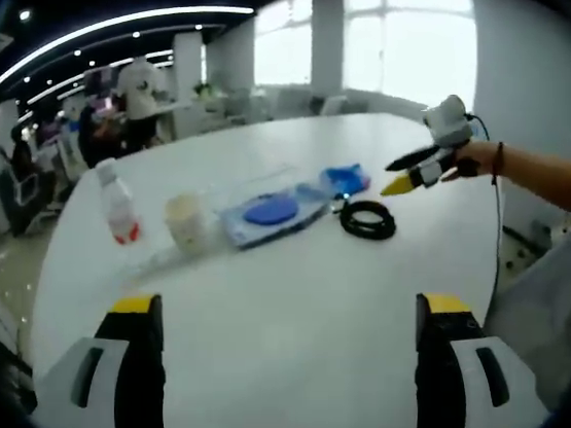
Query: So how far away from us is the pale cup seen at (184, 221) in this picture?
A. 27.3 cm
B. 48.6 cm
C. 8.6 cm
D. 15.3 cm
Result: A
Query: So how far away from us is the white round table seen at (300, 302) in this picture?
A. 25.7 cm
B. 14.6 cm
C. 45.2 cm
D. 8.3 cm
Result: A
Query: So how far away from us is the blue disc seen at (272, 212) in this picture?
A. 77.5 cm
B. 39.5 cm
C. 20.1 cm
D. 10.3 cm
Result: B
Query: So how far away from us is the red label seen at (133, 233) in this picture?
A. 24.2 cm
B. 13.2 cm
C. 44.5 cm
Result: A
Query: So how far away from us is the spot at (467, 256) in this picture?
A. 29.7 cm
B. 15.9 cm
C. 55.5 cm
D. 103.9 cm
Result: A
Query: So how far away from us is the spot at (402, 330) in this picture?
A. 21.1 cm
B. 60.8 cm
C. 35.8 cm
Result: A
